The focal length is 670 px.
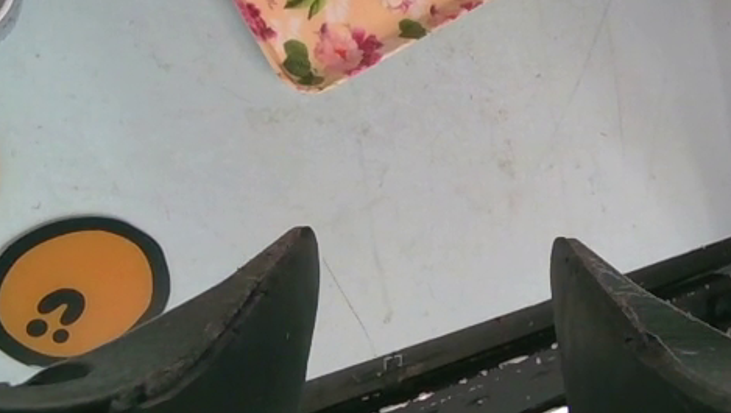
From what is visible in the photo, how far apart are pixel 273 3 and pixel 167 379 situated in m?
0.361

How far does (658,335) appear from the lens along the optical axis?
8.5 cm

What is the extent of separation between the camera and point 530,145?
48.4 centimetres

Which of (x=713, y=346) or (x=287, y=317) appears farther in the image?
(x=287, y=317)

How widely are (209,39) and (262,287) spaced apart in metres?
0.318

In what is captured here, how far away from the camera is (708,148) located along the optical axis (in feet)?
1.817

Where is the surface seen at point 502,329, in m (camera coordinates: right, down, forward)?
(0.101, 0.090, 0.487)

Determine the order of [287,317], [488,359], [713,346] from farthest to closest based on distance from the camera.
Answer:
[488,359]
[287,317]
[713,346]

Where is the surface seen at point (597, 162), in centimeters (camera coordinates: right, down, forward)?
(18.3, -3.4, 50.9)

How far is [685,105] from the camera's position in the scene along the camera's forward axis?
21.27 inches

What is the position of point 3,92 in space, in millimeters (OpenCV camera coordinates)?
(-185, -59, 364)

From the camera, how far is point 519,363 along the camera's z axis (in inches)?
19.29

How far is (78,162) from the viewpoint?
37.9cm

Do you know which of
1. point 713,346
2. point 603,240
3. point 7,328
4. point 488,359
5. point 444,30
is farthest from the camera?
point 603,240

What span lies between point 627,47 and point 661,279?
196 millimetres

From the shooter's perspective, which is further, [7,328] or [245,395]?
[7,328]

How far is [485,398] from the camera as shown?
18.94 inches

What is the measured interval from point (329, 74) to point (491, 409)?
26.3 cm

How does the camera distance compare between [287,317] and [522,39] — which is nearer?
[287,317]

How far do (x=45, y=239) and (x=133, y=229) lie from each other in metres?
0.043

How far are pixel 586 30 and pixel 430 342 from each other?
26.4cm

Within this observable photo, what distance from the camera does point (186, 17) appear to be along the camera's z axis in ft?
1.289

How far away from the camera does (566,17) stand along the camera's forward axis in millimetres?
490
